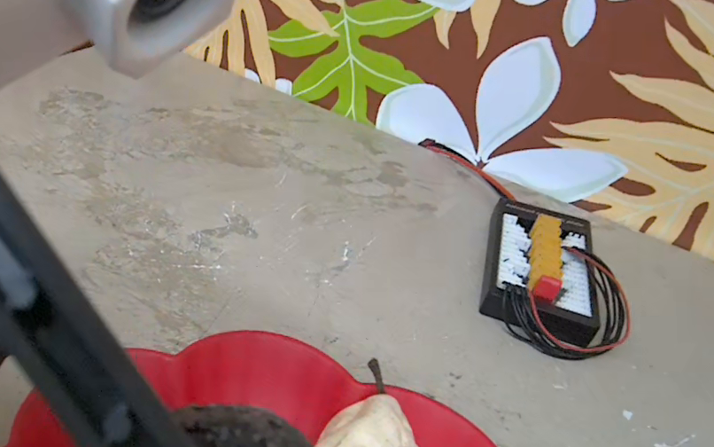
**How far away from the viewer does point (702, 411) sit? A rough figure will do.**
approximately 17in

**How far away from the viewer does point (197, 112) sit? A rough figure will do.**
approximately 24in

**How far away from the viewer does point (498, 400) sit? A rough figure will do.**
approximately 15in

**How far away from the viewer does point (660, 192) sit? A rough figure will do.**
approximately 25in

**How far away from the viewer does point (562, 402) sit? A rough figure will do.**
approximately 16in

